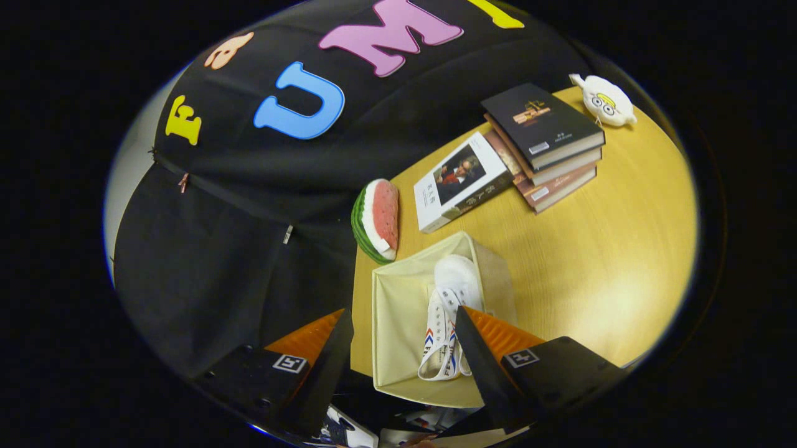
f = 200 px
the toy watermelon slice at <375, 212> real width (centimeters): 14.4
